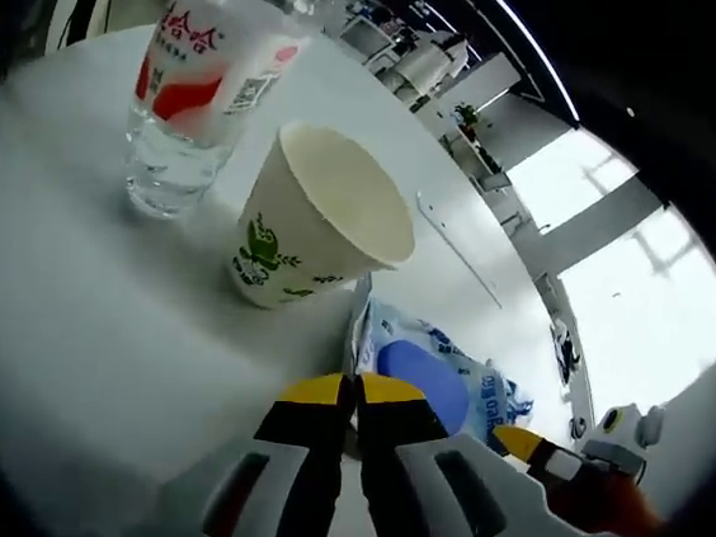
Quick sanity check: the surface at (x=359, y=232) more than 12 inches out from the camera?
No.
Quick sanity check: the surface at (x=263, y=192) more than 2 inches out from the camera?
Yes.
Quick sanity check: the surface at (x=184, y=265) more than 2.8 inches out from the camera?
Yes.
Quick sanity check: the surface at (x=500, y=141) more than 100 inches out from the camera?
Yes.
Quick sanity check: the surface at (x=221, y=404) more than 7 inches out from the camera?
No.
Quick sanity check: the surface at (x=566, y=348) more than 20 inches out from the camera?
Yes.
